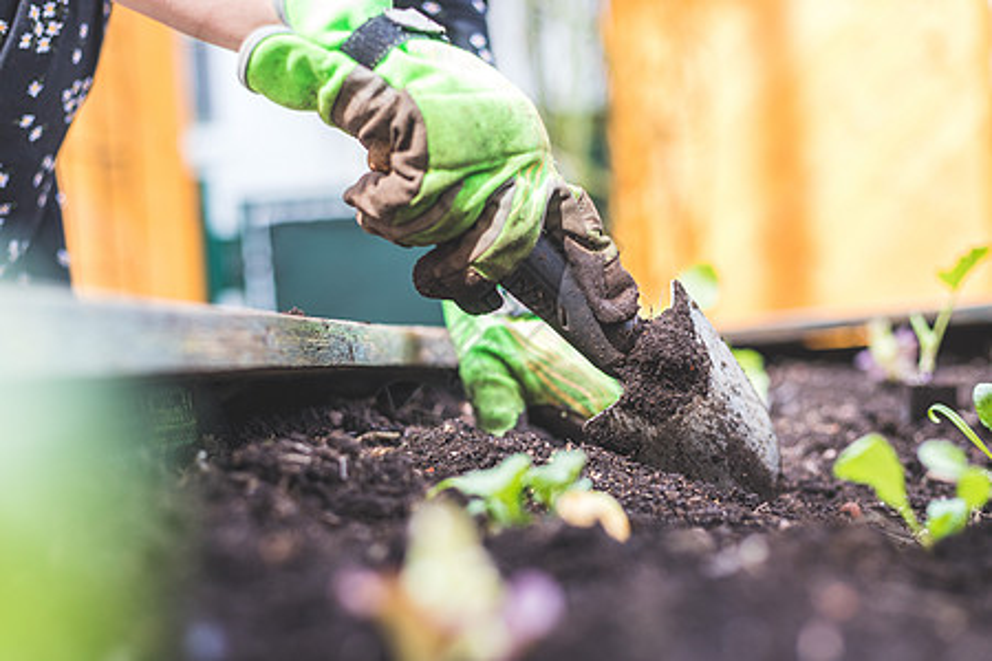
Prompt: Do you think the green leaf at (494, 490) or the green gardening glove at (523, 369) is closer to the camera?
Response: the green leaf

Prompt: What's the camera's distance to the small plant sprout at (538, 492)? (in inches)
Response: ~24 in

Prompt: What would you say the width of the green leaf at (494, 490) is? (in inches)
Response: ~1 in

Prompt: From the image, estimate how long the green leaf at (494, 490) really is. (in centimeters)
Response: ~4 cm

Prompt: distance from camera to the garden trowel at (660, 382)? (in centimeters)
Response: ~79 cm

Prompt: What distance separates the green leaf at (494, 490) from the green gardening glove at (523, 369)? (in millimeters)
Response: ~321 mm

